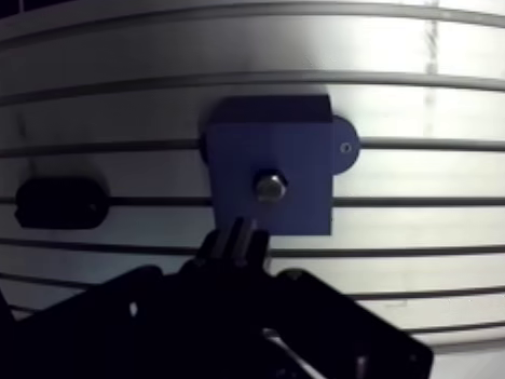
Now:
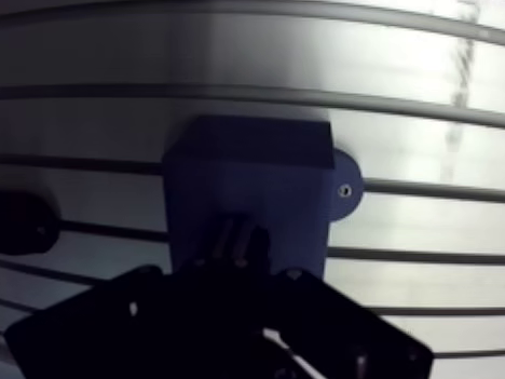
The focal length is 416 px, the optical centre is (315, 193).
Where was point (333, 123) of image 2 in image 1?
[332, 95]
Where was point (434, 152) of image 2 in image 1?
[416, 112]
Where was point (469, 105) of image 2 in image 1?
[439, 72]
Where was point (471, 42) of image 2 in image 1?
[435, 22]
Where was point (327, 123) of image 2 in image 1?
[326, 96]
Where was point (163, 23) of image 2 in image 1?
[190, 27]
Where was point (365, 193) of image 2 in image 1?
[362, 150]
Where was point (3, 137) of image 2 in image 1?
[55, 131]
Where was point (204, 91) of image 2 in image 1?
[227, 78]
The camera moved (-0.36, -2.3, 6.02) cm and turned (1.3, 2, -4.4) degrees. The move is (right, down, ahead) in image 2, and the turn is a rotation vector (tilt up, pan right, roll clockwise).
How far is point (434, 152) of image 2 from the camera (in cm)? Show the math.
In image 1: (416, 112)
Lens distortion: small
Corrected for the turn = (416, 112) rotated by (-1.3, -2, 4.4) degrees = (406, 130)
Disparity in x = 406 - 434 = -28 px
Pixels from centre = 406 - 315 = 91 px
Depth = (focal length · move right - pixels from centre · move ahead) / disparity = (416 · (-0.36) - 91 · 6.02) / (-28) = (-149.76 - 547.82) / (-28) = -697.58 / (-28) = 24.9 cm
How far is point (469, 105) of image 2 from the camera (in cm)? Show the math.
In image 1: (439, 72)
Lens distortion: too large to triangulate
Estimated depth ≈ 22.6 cm
